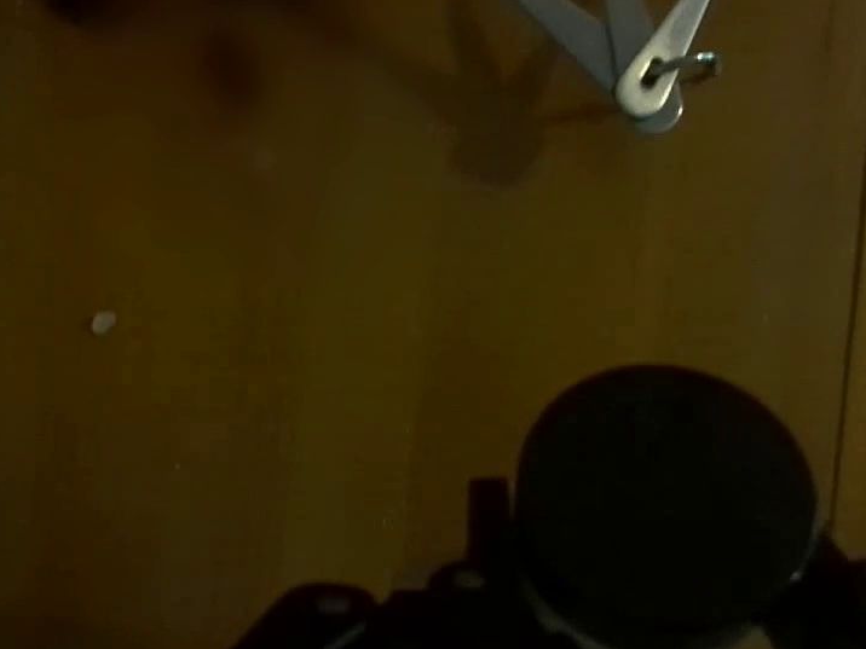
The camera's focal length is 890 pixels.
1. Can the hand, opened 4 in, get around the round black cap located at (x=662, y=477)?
Yes.
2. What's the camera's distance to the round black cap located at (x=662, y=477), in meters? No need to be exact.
0.13 m.
